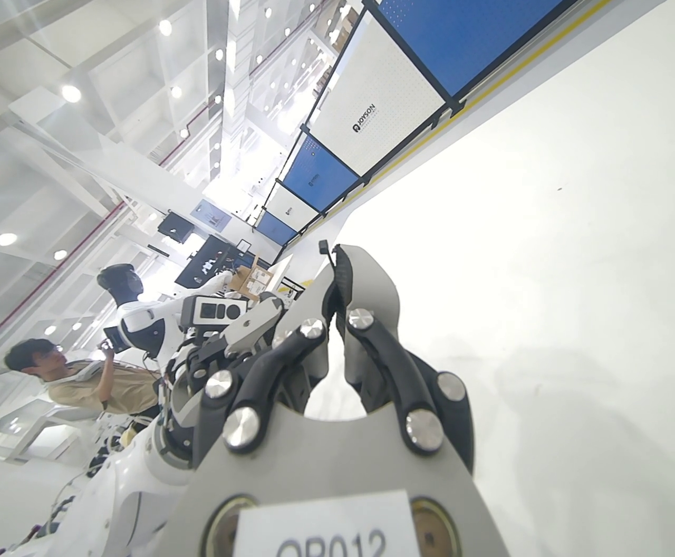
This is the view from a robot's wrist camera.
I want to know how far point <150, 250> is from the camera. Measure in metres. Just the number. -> 5.41
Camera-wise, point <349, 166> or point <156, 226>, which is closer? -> point <349, 166>
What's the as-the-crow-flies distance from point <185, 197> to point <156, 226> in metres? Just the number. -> 1.23
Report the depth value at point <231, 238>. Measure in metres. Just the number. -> 5.37
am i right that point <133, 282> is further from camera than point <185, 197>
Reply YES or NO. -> NO
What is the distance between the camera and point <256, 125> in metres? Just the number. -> 5.69
